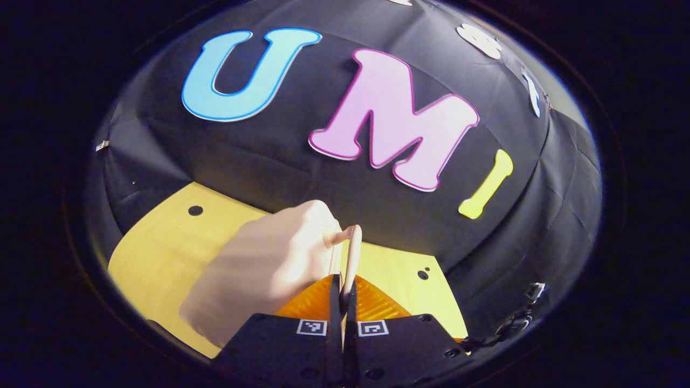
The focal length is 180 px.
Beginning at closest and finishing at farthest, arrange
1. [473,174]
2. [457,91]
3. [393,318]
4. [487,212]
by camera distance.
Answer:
[393,318] → [457,91] → [473,174] → [487,212]

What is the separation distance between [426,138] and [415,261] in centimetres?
56.8

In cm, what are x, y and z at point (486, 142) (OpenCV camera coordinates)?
(40.6, -18.4, 36.7)

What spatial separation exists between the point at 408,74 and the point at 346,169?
296mm

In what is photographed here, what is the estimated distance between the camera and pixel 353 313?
7.8 centimetres

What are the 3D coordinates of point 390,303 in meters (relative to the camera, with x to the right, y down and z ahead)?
(0.026, 0.075, 0.088)

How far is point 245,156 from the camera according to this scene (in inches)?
14.73

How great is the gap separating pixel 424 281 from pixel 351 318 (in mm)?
665

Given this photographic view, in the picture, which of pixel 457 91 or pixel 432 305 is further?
pixel 432 305

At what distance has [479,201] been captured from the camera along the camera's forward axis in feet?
1.65

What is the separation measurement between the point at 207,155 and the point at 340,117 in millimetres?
400

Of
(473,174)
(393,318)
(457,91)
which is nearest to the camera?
(393,318)

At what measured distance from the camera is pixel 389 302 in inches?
3.50

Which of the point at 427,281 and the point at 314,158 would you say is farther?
the point at 427,281

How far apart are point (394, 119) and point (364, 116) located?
0.214ft

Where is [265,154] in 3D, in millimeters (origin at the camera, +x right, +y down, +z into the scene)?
(-201, -117, 376)

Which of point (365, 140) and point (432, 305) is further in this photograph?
point (432, 305)

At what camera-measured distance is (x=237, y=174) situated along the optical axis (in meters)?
0.42

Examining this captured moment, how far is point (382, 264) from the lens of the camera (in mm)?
597

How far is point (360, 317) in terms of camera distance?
0.07 m

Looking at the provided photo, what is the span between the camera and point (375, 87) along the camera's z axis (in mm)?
285

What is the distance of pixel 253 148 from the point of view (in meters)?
0.36

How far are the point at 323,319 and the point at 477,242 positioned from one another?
90.7 cm
